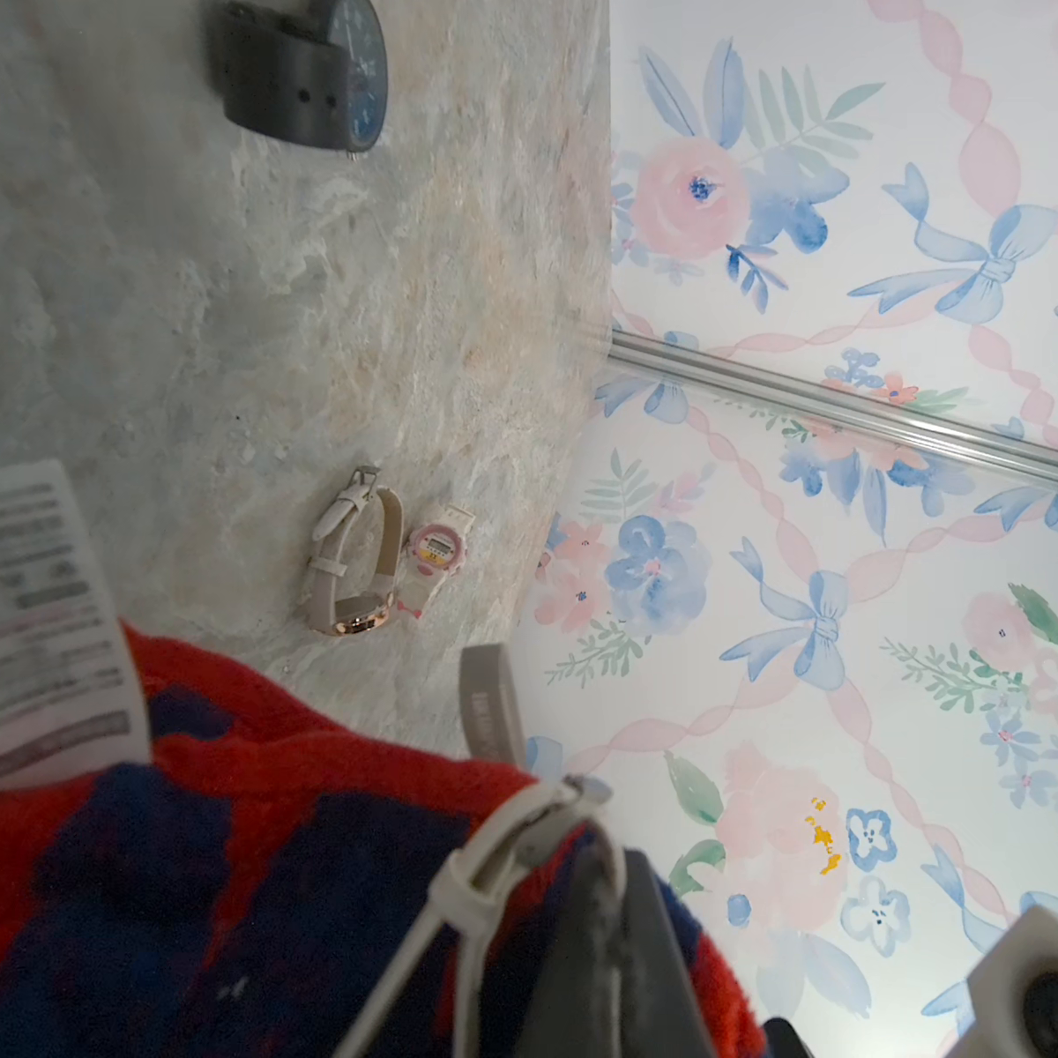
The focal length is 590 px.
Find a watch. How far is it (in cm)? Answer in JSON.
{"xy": [352, 614], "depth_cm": 26.1}
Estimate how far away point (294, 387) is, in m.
0.213
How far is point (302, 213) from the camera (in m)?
0.194
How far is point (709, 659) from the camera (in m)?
0.728
